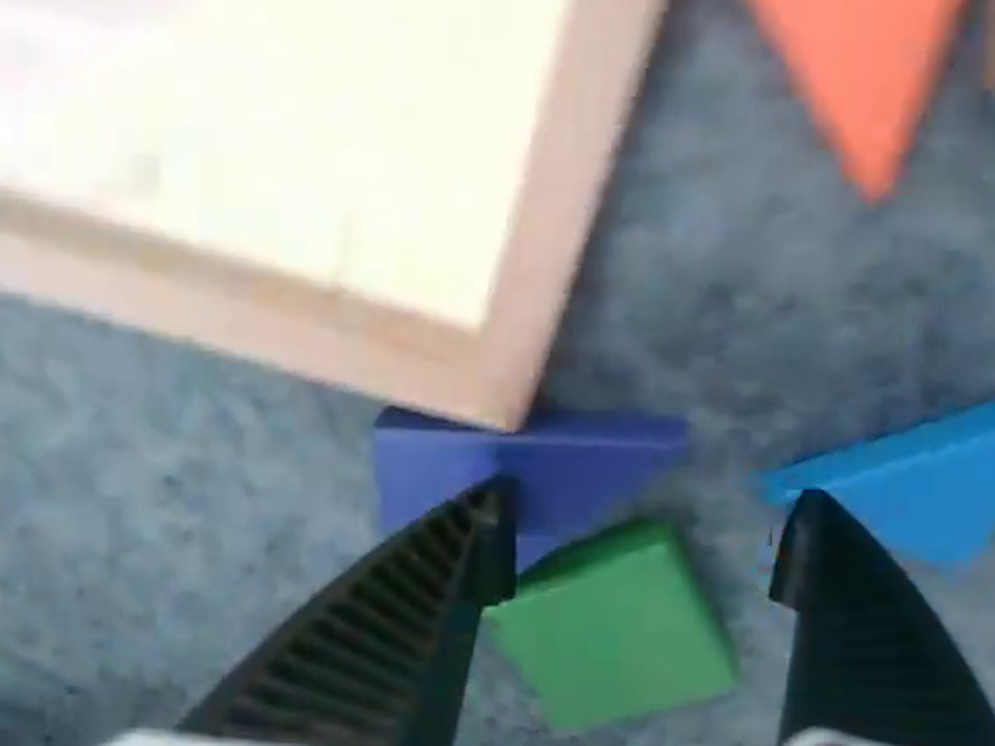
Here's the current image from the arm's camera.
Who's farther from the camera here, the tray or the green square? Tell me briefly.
The green square is deeper.
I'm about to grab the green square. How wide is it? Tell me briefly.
It's about 36 mm across.
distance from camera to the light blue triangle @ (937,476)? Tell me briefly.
The light blue triangle @ (937,476) sits about 121 mm away.
